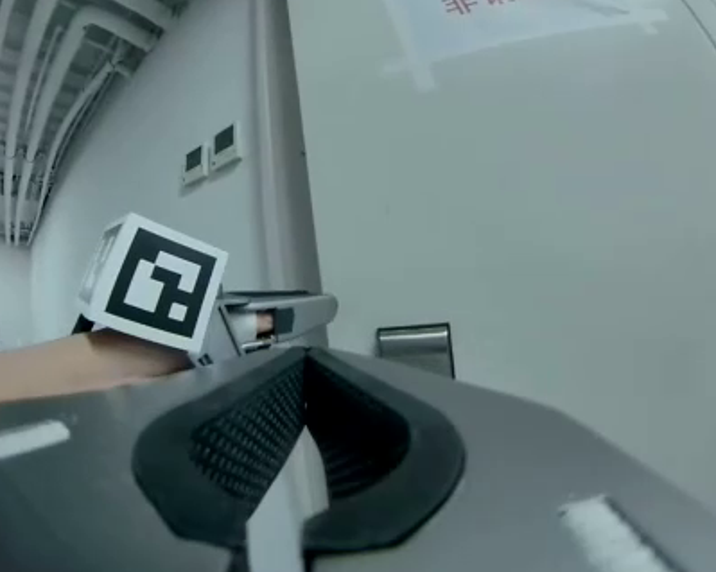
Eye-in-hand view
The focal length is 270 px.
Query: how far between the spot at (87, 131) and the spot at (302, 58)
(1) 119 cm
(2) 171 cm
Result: 2
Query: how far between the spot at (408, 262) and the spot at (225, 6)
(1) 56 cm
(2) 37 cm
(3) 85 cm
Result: 3
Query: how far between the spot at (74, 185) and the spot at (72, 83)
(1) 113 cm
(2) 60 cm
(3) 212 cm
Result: 2
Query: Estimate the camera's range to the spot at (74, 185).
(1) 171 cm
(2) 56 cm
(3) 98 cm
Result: 3
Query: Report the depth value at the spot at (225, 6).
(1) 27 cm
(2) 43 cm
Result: 2
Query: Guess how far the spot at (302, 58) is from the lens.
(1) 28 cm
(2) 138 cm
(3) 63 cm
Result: 1
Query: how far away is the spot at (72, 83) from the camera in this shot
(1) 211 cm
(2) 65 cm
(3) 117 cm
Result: 2
